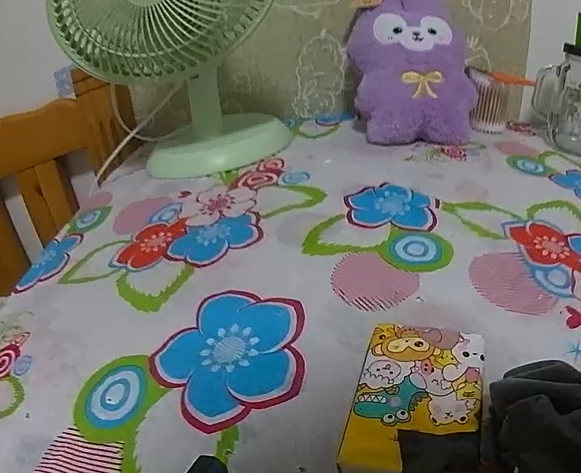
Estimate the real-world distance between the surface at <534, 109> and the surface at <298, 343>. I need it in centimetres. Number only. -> 46.1
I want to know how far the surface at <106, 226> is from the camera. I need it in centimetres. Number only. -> 37.4
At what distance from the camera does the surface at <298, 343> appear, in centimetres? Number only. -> 21.2
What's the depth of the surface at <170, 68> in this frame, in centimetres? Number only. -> 36.4
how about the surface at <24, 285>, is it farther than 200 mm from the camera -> yes
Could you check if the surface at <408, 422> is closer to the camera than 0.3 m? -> yes
